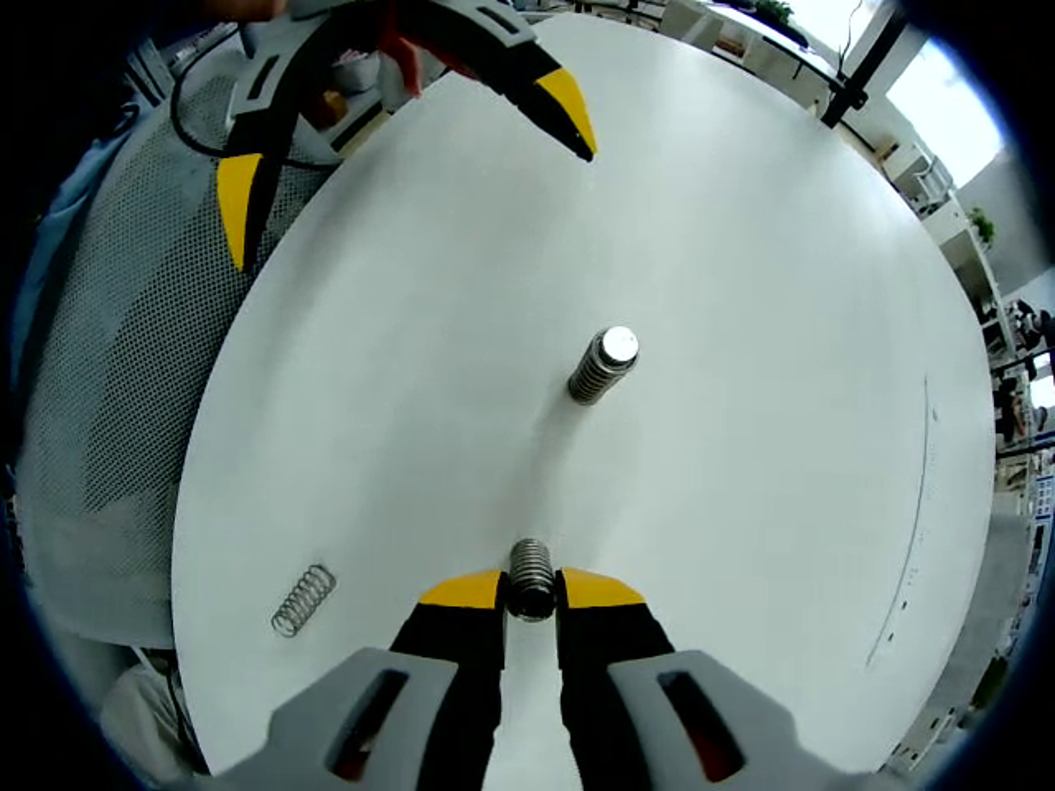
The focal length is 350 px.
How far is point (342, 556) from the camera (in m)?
0.138
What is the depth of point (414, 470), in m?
0.148
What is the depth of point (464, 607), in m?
0.077
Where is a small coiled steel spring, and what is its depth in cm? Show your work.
Pixel: (610, 358)
Edge pixels: (587, 350), (617, 379)
Apparent size = sqrt((617 - 587)^2 + (379 - 350)^2) = 42 px
True size ≈ 1.3 cm
Depth = focal length * true size / apparent size = 350 * 1.3 / 42 = 10.8 cm
